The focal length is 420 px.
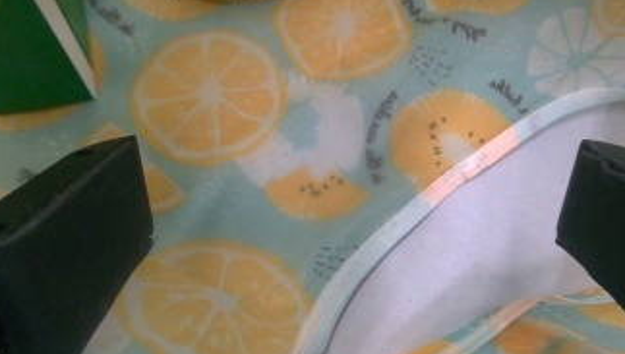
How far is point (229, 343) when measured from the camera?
11.0cm

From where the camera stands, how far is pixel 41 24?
105 mm

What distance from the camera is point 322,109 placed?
143mm

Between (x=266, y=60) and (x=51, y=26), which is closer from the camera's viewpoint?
(x=51, y=26)

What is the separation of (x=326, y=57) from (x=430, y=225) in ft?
0.228

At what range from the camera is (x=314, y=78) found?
148mm

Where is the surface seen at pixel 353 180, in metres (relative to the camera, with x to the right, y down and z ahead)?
(0.013, 0.001, 0.134)

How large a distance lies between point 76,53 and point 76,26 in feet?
0.039

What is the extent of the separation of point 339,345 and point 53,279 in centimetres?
7.6

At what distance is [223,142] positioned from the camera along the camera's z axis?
0.134m

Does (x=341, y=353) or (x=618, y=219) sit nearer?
(x=618, y=219)

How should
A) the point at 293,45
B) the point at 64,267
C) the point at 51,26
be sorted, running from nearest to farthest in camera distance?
the point at 64,267
the point at 51,26
the point at 293,45

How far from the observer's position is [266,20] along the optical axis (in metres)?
0.153

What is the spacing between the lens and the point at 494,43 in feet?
0.506

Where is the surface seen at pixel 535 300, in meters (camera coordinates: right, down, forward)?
(0.067, 0.037, 0.122)

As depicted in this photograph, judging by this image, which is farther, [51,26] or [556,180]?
[556,180]

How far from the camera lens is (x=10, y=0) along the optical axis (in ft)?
0.323

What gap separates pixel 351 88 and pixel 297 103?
20 mm

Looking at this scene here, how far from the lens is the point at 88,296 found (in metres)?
0.070

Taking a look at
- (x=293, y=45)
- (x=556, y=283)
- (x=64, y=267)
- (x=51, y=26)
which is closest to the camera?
(x=64, y=267)

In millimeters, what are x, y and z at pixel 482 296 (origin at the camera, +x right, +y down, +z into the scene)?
(52, 37, 125)

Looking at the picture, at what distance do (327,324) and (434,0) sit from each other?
12.7cm

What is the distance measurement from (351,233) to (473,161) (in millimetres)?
51
